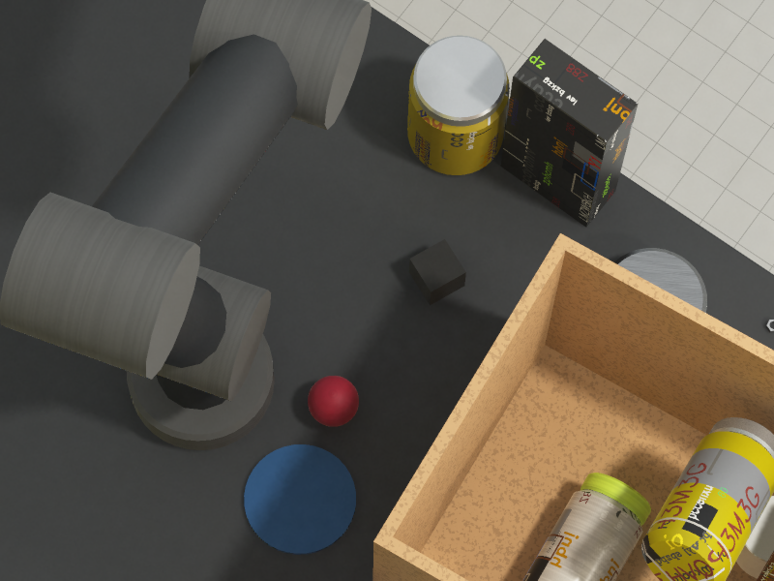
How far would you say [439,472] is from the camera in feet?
5.759

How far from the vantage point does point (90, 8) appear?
2.067 m

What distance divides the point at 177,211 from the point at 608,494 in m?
0.513

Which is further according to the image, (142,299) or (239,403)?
(239,403)

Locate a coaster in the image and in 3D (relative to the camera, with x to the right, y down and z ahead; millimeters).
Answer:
(300, 499), at (-67, 161, 1927)

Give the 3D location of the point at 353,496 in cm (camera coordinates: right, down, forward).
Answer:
(-2.6, 15.9, 192.8)

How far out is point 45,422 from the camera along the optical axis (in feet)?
6.396

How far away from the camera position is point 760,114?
118.71 inches

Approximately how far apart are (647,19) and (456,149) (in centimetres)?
114.6

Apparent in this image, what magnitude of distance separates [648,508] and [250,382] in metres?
0.320

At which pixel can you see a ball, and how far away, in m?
(333, 401), 1.916 m

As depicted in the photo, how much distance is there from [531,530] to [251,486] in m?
0.219

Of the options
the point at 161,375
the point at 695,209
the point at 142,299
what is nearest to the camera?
the point at 142,299

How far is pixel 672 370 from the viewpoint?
6.105 ft

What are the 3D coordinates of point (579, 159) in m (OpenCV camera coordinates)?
(0.146, -0.100, 1.899)

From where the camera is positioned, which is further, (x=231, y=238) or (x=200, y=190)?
(x=231, y=238)

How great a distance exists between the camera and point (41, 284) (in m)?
1.459

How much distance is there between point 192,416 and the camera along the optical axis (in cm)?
191.6

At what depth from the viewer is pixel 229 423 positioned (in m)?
1.914
